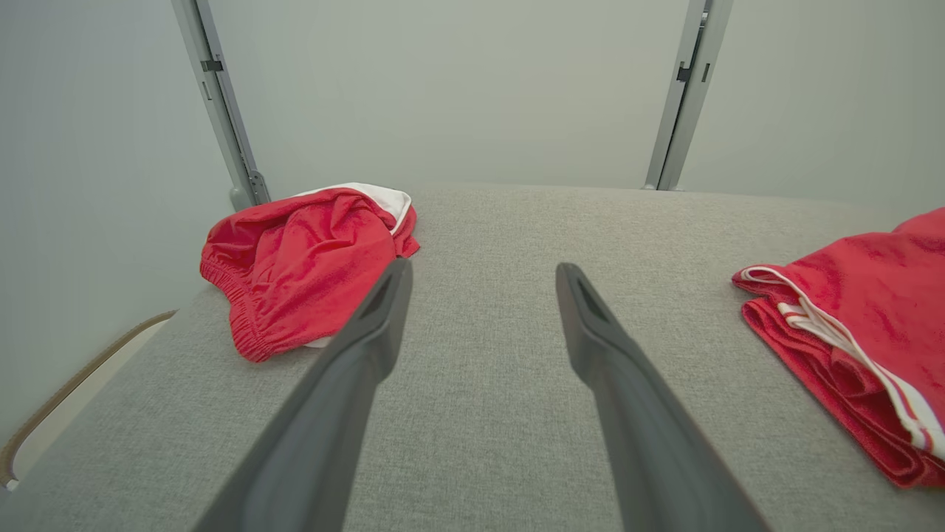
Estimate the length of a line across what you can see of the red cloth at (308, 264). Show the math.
Real span: about 17.7 cm
Edges: (226, 295), (414, 225)
Apparent span = sqrt((414 - 226)^2 + (295 - 225)^2) = 201 px
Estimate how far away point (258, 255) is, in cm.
31.1
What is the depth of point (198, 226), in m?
0.697
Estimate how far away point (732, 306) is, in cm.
27.9
